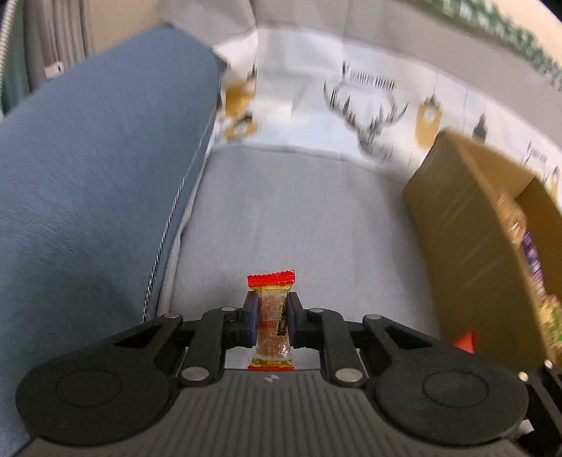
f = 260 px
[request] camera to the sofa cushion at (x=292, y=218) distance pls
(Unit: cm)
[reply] Approximately 30.2 centimetres
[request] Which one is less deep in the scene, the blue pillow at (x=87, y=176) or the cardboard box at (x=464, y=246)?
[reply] The blue pillow
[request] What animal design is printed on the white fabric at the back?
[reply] It has a deer's head with large antlers on it.
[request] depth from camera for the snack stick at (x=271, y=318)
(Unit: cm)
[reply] Approximately 14.1 centimetres
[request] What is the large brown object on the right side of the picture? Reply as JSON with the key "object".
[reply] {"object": "cardboard box"}
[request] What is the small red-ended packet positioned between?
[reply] It is between the two black fingers of the gripper.
